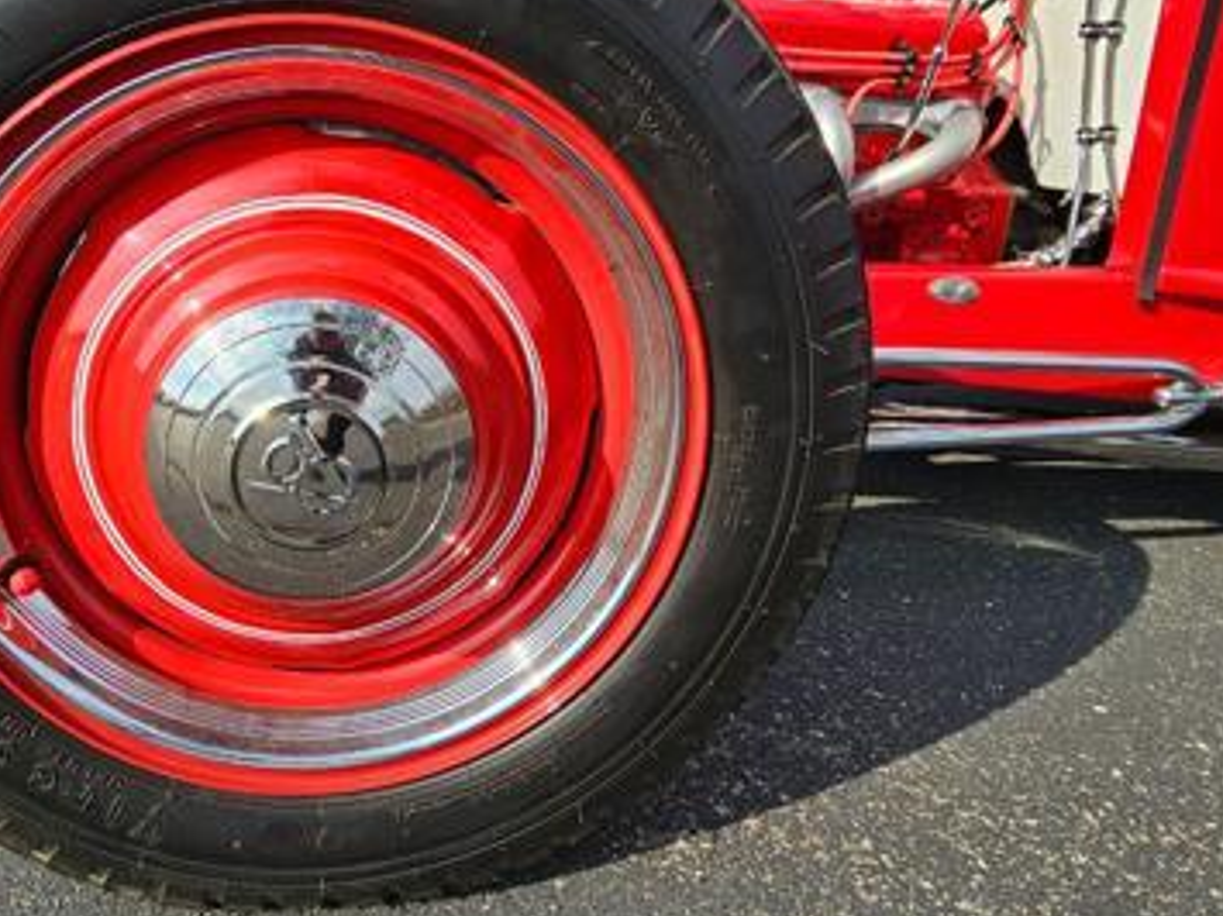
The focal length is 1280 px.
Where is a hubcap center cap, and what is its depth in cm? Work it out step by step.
Pixel: (311, 449)
Edges: (149, 435), (470, 463)
Size in the image = sqrt((470 - 149)**2 + (463 - 435)**2) = 322 px
Actual size ~ 17.3 cm
Depth = focal length * actual size / size in the image = 1280 * 17.3 / 322 = 68.8 cm
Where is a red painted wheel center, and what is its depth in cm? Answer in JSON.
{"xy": [294, 408], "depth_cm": 67.3}
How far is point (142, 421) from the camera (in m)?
0.703
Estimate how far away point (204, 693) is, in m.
0.747
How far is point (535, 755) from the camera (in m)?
0.718
